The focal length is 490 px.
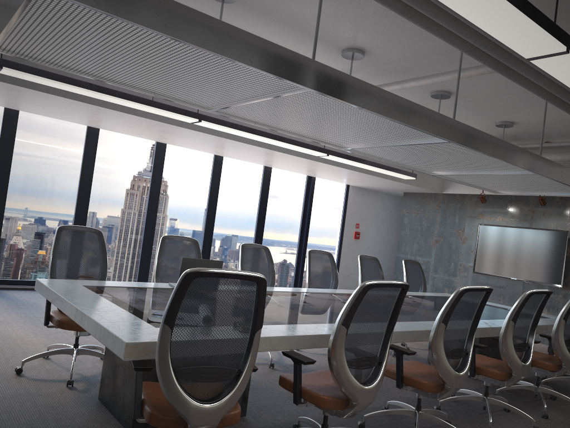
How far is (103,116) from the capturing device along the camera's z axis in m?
6.55

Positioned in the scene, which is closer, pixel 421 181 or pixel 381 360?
pixel 381 360

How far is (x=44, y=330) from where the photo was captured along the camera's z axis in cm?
517

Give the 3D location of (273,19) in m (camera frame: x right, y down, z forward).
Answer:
(-0.12, -1.87, 4.75)

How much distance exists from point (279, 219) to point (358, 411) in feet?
24.3

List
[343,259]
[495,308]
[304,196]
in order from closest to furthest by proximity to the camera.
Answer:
[495,308], [304,196], [343,259]

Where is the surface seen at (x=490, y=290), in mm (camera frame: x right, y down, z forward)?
(1405, 524, 3381)

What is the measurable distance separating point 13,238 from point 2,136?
1465mm

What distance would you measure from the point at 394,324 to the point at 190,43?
6.52 ft

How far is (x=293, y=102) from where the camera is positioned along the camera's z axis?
367 cm

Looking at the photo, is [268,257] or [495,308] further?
[495,308]

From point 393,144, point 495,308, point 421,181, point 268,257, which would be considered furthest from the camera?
point 421,181

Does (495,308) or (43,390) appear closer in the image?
(43,390)

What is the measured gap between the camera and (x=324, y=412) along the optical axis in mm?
3024

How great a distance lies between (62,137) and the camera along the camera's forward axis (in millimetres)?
7501

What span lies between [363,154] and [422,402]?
8.55ft

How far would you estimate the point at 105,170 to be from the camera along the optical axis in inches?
312

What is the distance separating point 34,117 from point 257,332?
20.9 feet

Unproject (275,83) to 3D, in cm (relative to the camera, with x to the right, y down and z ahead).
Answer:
(-6, -86, 325)

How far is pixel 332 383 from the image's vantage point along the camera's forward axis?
3.10 metres

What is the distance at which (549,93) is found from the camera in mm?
4261

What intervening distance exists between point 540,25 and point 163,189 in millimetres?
7074

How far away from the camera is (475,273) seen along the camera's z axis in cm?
953
